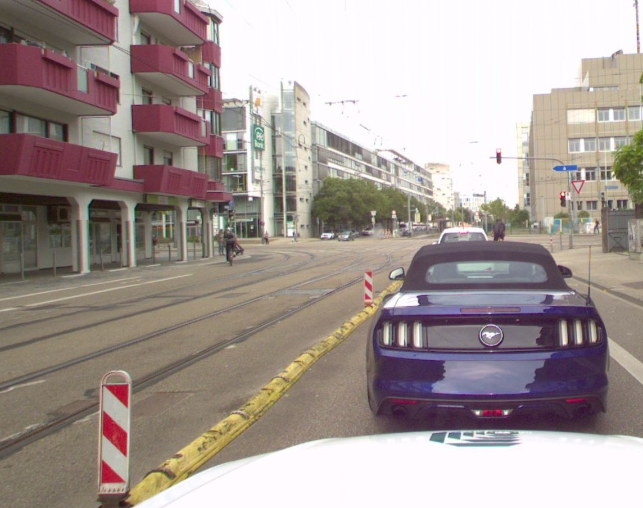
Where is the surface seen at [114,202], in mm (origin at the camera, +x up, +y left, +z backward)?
(2359, 8537, -27305)

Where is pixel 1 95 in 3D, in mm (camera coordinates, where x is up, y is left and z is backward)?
(5207, 9892, -21005)

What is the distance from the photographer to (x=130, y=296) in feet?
50.8

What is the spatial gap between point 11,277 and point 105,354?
732 inches

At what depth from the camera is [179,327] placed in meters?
9.76

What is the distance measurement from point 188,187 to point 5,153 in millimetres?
10915

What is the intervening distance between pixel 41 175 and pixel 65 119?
4114 mm

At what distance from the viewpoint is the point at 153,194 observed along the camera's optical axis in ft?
97.2

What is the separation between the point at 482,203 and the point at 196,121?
52.8 m

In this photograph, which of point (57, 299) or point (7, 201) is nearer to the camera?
point (57, 299)

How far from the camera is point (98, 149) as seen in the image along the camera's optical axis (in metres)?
25.9

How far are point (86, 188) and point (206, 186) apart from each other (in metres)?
7.92

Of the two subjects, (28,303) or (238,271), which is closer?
(28,303)

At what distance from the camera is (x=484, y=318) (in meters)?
3.52

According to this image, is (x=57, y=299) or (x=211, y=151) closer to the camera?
(x=57, y=299)

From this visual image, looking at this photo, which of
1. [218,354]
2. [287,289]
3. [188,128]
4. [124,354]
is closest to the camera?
[218,354]

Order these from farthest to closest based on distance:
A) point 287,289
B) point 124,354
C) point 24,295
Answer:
point 24,295, point 287,289, point 124,354

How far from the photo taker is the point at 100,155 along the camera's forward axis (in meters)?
23.4

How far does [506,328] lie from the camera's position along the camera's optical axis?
11.4 feet

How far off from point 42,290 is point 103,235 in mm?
13361

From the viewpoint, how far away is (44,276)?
24.4 m

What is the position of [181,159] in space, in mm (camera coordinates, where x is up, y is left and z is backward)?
(5175, 7033, -32638)

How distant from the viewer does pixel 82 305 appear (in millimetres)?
14058
